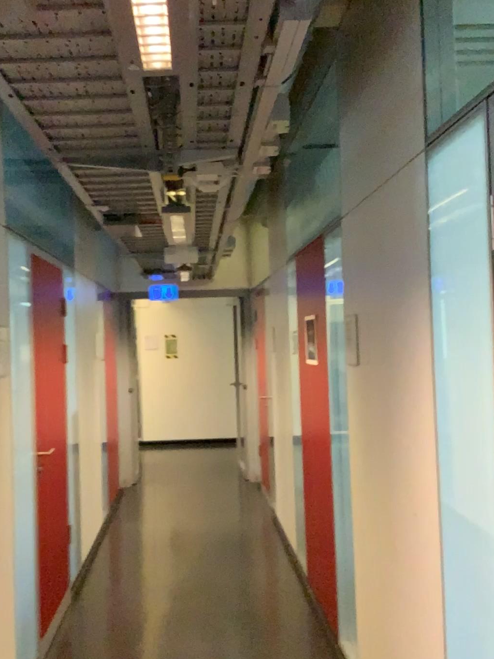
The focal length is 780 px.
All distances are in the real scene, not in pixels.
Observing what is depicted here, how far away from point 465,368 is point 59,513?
3278mm

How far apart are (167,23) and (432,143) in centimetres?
97

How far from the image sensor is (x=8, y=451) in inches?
133

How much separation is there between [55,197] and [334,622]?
2.57 meters

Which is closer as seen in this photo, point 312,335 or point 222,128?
point 222,128

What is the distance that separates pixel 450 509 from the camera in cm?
210

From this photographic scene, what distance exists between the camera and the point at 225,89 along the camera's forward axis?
222 centimetres

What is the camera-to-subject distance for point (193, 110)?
95.6 inches

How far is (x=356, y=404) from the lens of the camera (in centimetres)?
326

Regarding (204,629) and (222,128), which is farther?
(204,629)

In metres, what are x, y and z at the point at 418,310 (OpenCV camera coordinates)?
(0.51, -0.06, 2.35)

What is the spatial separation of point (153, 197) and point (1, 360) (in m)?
1.08

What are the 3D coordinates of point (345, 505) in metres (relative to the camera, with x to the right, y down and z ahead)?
(0.45, 0.80, 3.58)

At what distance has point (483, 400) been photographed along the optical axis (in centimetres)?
182

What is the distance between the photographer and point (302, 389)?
4.67m

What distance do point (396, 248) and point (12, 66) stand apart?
1318mm

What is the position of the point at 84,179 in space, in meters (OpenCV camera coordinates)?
(-0.71, -0.66, 3.37)

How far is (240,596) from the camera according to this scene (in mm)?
4770

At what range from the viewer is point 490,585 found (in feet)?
6.00

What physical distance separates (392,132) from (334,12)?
1102mm
